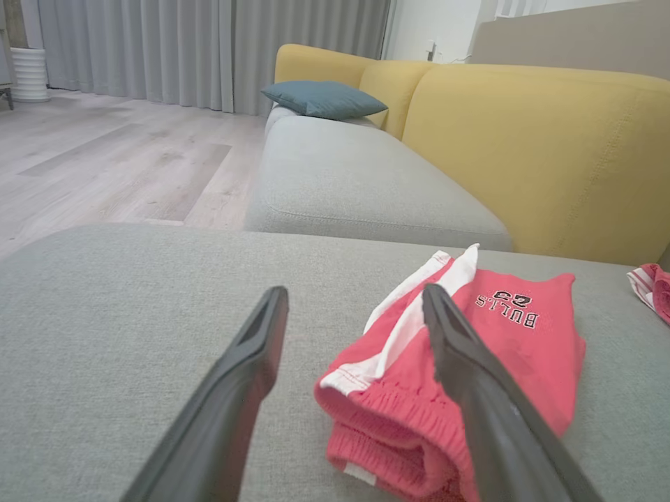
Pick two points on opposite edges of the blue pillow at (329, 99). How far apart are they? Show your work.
Real size ≈ 64.6 cm
Endpoints: (263, 89), (387, 109)
Size in pixels = sqrt((387 - 263)^2 + (109 - 89)^2) = 126 px
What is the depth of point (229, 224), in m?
1.253
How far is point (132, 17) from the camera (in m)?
2.837
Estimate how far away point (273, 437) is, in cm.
20.3
